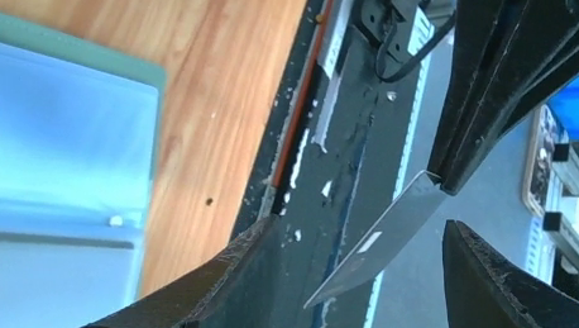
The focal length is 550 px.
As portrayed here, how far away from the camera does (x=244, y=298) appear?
0.331ft

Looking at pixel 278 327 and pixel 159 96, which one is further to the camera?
pixel 278 327

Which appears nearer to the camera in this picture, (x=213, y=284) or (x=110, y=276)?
(x=213, y=284)

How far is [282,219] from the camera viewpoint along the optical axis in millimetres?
364

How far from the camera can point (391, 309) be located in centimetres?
45.2

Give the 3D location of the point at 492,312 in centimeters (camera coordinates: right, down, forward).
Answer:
(3.4, 2.5, 8.8)

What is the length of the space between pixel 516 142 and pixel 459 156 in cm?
54.7

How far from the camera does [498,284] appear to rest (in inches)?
3.64

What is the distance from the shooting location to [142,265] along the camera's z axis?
11.11 inches

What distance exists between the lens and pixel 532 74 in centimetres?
15.3

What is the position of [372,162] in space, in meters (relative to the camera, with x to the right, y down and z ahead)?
(0.067, -0.001, 0.432)

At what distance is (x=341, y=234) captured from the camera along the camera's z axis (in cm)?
40.3

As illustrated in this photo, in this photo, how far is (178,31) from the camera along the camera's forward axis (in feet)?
1.000

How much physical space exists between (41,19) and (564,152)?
0.745 metres

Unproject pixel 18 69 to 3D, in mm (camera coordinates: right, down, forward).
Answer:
(-109, -39, 238)

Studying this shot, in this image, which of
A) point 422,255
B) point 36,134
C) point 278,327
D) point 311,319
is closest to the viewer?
point 36,134

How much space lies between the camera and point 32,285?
241 millimetres

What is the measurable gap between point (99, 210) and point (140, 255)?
31 mm

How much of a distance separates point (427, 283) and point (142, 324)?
1.494 ft

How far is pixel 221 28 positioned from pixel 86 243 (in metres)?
0.143

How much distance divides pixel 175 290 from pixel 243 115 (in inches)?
9.78

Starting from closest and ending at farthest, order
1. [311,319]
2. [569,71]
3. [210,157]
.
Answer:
[569,71] → [210,157] → [311,319]

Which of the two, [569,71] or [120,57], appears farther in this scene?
[120,57]
